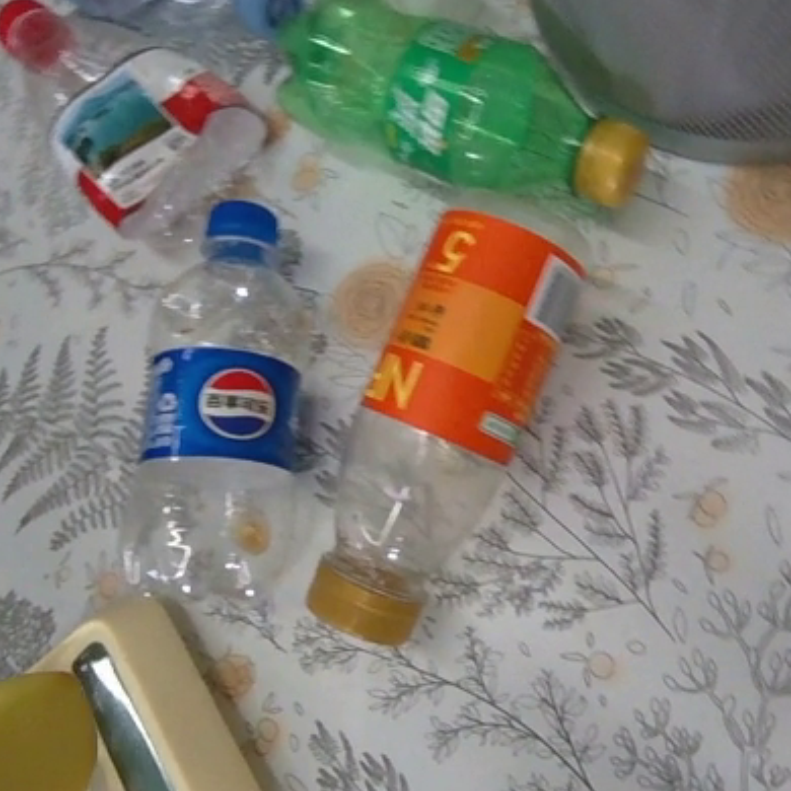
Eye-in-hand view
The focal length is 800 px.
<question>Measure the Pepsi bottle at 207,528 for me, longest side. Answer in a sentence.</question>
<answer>Taking its longest dimension, the Pepsi bottle at 207,528 measures about 15.5 cm.</answer>
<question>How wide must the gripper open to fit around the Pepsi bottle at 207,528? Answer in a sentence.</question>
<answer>From the image, the width of the Pepsi bottle at 207,528 is estimated at 5.1 cm.</answer>
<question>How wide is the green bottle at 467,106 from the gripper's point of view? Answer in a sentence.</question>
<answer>The true width of the green bottle at 467,106 is 5.5 cm.</answer>
